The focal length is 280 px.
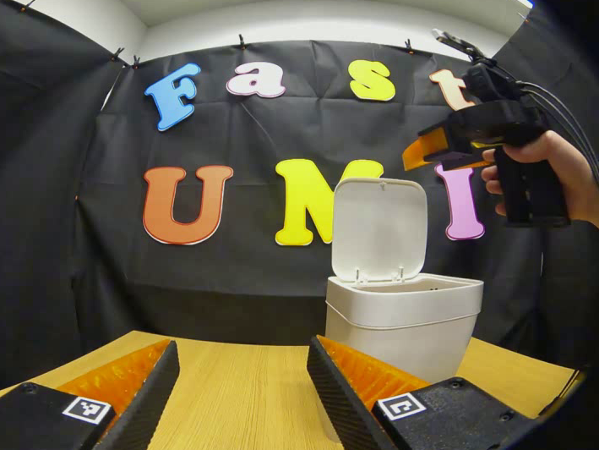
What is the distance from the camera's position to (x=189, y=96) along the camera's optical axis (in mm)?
816

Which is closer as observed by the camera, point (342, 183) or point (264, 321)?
point (342, 183)

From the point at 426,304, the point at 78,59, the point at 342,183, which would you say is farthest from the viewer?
the point at 78,59

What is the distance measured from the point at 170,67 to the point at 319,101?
0.628 meters

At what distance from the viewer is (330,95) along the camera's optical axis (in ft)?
2.852

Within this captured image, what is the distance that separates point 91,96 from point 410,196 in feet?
3.622

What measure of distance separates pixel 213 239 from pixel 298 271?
26.7 cm

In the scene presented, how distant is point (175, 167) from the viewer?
77.1 centimetres

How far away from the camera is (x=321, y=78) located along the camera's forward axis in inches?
34.70

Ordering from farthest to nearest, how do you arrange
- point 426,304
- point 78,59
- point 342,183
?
point 78,59
point 342,183
point 426,304

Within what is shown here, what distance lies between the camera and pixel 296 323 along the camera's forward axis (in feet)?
2.393

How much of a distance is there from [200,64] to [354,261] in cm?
99.5

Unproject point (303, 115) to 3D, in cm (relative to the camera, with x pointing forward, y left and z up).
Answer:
(84.3, -2.8, 41.6)

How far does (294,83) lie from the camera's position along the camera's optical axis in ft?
2.851

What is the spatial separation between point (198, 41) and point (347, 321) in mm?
1420

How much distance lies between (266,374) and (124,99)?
1146 mm

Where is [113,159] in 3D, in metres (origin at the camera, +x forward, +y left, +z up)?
(0.729, 0.615, 0.262)

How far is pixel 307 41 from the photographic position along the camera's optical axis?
2.983ft

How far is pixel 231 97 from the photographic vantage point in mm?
832

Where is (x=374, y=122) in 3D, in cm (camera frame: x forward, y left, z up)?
(86.2, -27.8, 40.1)

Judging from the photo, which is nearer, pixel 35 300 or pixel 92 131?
pixel 35 300

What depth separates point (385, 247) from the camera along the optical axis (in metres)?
0.459

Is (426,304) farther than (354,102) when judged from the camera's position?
No
